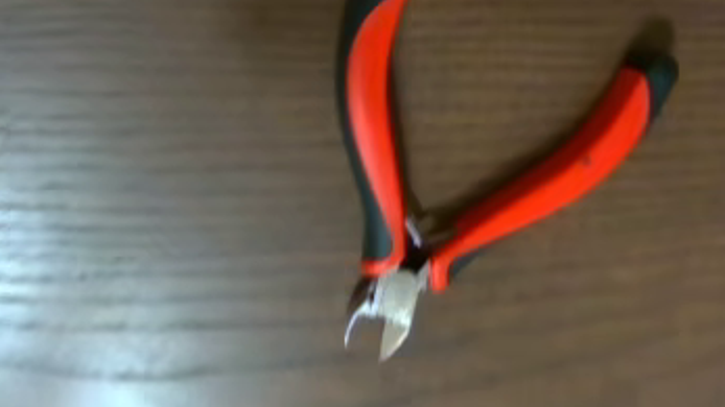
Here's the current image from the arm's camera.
Work out how far pixel x=590, y=26 is from the camera's viewpoint. Answer in centimetres. Answer: Looking through the camera, pixel x=590, y=26 is about 18.2 cm away.
Please tell me the depth of pixel x=602, y=324 as seen from the camera. Answer in centimetres. Answer: In camera coordinates, pixel x=602, y=324 has a depth of 21.7 cm.
How much distance separates the camera from pixel x=500, y=92? Answer in centimetres. Answer: Relative to the camera, pixel x=500, y=92 sits at a depth of 18.4 cm.
Need depth of pixel x=487, y=393 from the camera. Answer in centimetres. Answer: Pixel x=487, y=393 sits 22.0 cm from the camera.
what is distance between pixel x=590, y=26 and pixel x=602, y=324
Answer in centimetres. Answer: Straight-line distance, pixel x=590, y=26 to pixel x=602, y=324: 9.1 cm.
Quick one: depth of pixel x=650, y=117? Answer in centimetres. Answer: The range from the camera to pixel x=650, y=117 is 18.5 cm.
Looking at this photo, what's the depth of pixel x=483, y=205? Answer in centimetres. Answer: The picture puts pixel x=483, y=205 at a depth of 19.1 cm.
